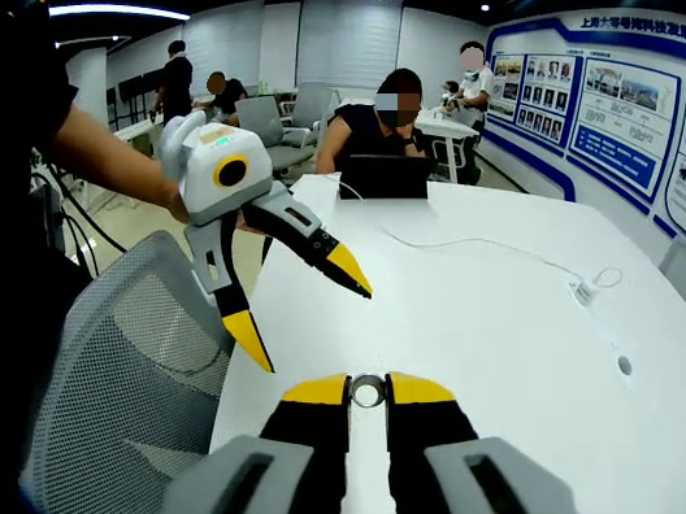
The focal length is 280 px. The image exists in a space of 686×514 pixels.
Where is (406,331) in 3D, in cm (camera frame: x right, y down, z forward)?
(8.2, 10.0, 34.7)

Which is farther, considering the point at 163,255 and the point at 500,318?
the point at 500,318

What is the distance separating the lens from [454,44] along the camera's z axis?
129.69 inches

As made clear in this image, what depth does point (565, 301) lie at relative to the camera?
1.225 ft

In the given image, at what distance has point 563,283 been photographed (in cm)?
41.5

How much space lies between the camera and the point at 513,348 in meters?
0.311

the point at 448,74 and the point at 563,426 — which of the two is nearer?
the point at 563,426

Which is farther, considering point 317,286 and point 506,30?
point 506,30

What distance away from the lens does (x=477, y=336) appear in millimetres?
333

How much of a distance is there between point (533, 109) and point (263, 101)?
3115 millimetres

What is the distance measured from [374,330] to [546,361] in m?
0.254

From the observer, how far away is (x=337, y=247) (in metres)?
0.222

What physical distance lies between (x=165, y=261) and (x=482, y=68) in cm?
282.3

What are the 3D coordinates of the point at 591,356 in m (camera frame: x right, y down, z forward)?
(0.382, 0.165, 0.272)

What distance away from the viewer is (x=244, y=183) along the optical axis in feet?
0.652

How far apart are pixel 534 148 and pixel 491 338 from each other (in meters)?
3.368

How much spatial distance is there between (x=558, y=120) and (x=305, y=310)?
3.256 metres

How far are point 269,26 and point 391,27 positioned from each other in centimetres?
204.2

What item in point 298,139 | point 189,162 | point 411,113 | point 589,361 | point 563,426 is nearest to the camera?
point 189,162

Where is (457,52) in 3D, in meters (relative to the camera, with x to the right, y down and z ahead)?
(1.862, -3.481, 3.367)

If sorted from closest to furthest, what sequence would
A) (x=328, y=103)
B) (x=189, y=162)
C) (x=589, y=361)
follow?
(x=189, y=162) < (x=589, y=361) < (x=328, y=103)

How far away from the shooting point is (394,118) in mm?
974

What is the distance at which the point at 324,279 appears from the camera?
1.400 ft
